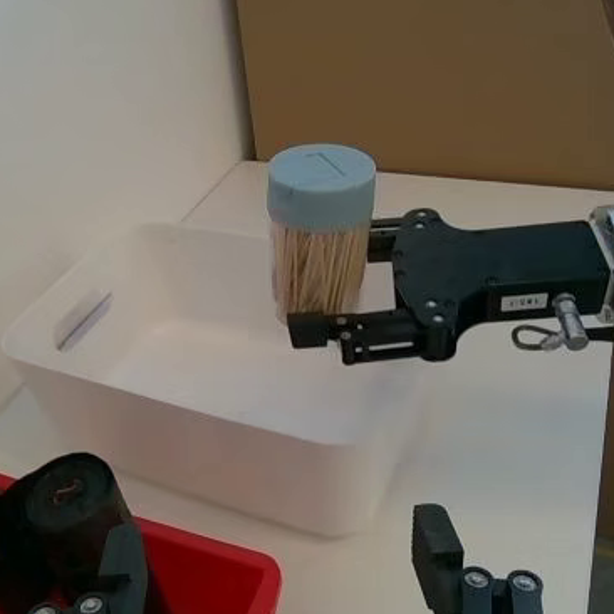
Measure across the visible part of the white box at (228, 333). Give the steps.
Physical size ≈ 21.4 cm
Edges: (172, 486), (263, 239)
Apparent size = √((263 - 172)² + (486 - 239)²) = 263 px
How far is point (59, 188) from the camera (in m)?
0.634
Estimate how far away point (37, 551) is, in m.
0.321
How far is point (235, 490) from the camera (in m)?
0.459
